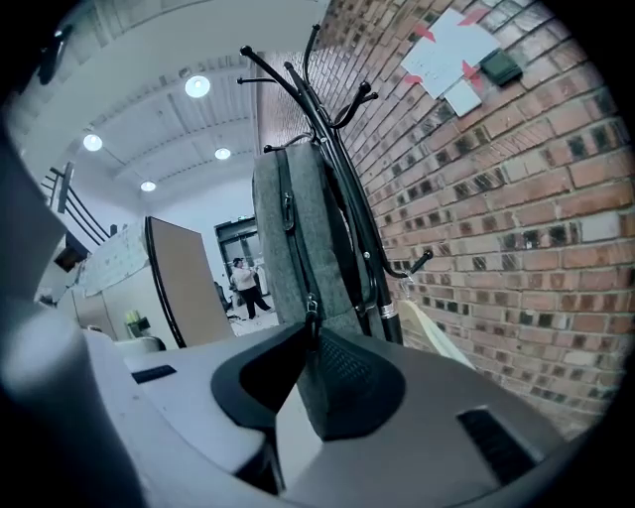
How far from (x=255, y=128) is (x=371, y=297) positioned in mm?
4598

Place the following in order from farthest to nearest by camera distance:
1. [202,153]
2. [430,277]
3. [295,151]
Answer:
[202,153] → [430,277] → [295,151]

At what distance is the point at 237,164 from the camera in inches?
160.49

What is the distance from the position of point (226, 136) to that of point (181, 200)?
2.41 meters

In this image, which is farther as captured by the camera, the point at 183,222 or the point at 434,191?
the point at 183,222

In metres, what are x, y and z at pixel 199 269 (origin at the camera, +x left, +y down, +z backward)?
(1.246, 0.187, -1.369)

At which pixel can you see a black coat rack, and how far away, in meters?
(337, 150), 0.266 meters

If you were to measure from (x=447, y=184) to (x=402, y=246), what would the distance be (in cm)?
34.2

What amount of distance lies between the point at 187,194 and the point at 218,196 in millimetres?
1102

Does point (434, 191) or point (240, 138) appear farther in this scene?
point (240, 138)

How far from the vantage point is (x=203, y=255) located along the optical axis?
60.00 inches

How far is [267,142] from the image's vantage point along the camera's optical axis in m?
2.56

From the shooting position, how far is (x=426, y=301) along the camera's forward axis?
0.59 metres

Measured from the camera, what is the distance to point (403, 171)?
50.6 cm

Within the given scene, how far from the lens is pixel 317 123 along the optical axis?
0.857 ft

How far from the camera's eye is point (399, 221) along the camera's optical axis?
617 millimetres

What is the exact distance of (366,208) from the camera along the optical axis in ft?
0.92

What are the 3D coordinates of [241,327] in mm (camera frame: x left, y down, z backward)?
(1527, 1568, -2707)
